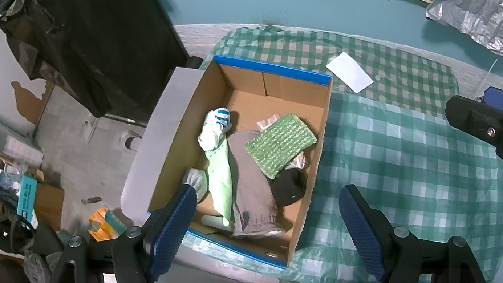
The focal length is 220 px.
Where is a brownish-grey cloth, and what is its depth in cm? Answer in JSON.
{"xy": [254, 207], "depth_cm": 34.1}
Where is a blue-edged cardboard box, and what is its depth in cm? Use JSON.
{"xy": [254, 91], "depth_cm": 46.5}
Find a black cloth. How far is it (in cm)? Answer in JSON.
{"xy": [289, 184], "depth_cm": 33.9}
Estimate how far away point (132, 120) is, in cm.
129.6
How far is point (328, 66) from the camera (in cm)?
88.9
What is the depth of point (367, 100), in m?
0.447
